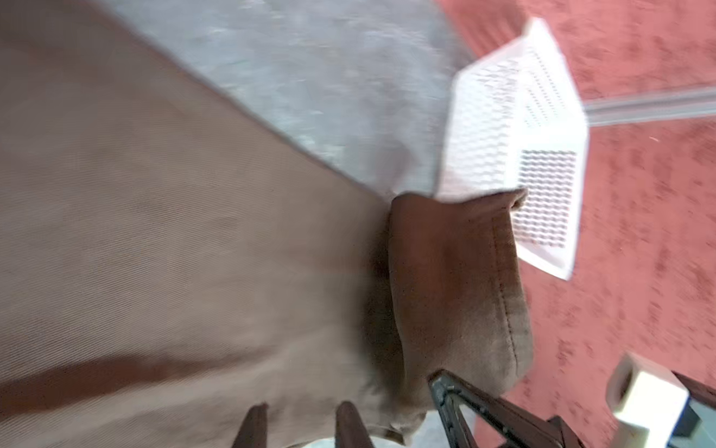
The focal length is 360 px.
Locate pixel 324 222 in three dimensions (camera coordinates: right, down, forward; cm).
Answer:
(-3.5, -0.2, 35.3)

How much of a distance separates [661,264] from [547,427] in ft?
1.795

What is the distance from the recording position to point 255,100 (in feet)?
0.917

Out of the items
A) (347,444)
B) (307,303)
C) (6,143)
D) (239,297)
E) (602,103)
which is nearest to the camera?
(347,444)

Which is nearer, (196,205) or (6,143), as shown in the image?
(6,143)

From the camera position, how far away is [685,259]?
659mm

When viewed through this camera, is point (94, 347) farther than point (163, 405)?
No

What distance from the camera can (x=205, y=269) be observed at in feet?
0.834

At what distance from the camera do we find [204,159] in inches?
9.76

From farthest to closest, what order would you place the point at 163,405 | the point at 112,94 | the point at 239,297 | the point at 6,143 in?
the point at 239,297
the point at 163,405
the point at 112,94
the point at 6,143

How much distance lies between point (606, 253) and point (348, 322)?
552 millimetres

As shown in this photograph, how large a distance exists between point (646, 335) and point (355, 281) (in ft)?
1.785

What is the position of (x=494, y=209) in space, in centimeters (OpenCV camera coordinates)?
(11.3, -1.2, 33.6)

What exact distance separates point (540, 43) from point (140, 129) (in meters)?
0.488

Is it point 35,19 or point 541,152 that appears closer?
point 35,19

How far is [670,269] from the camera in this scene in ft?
2.187

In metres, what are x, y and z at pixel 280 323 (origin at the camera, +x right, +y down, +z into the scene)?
(-0.069, 0.081, 0.313)

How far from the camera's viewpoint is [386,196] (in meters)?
0.434

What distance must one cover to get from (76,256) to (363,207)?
0.269m

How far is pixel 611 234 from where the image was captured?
0.719m

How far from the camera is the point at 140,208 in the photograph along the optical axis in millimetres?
214

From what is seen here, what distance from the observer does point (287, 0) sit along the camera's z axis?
0.981 ft

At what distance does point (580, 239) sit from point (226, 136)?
0.699m
